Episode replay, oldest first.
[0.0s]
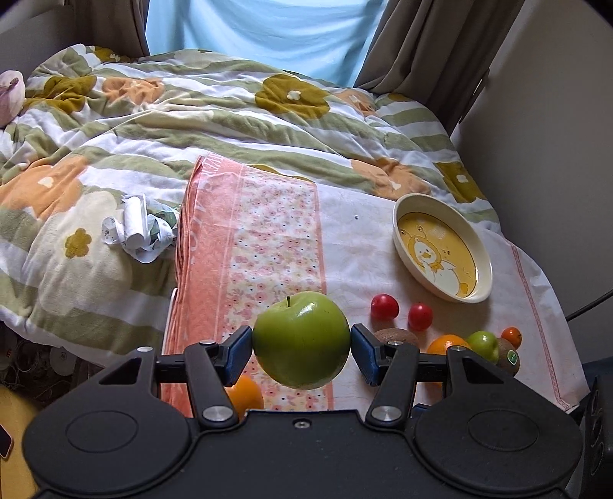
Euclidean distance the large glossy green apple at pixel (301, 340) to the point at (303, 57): 1.547 metres
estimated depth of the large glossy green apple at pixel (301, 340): 0.129 metres
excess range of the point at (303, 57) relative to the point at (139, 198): 0.663 metres
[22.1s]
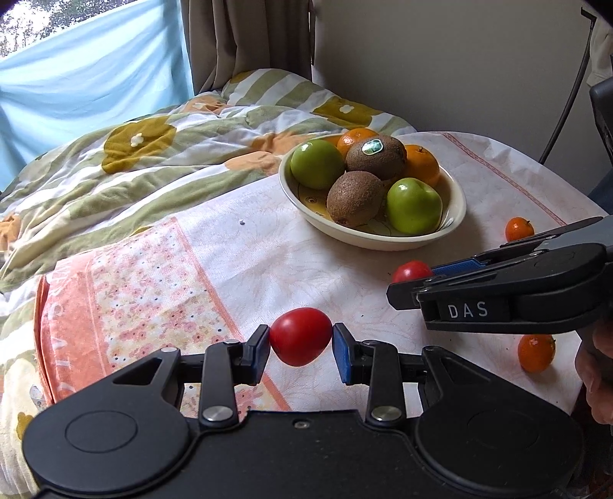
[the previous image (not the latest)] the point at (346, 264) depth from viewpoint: 0.353 metres
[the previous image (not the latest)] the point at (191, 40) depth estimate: 1.038 metres
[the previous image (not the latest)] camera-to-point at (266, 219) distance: 0.355 metres
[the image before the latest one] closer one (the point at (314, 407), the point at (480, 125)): the point at (314, 407)
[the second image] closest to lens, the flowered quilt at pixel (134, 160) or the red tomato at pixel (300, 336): the red tomato
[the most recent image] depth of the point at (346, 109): 0.863 metres
